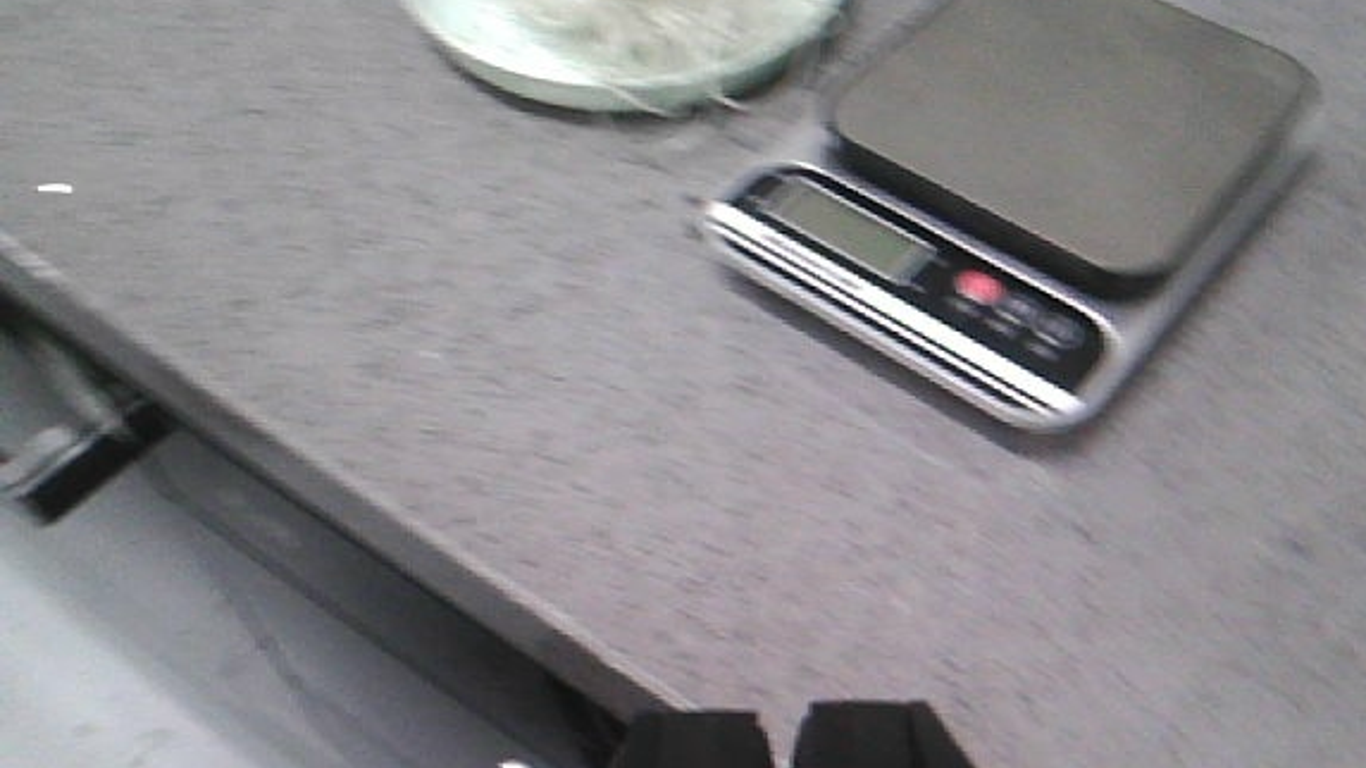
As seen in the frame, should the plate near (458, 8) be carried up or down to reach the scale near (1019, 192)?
down

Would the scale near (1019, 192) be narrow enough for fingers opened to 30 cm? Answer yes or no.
yes

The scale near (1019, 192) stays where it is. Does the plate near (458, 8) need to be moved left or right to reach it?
right

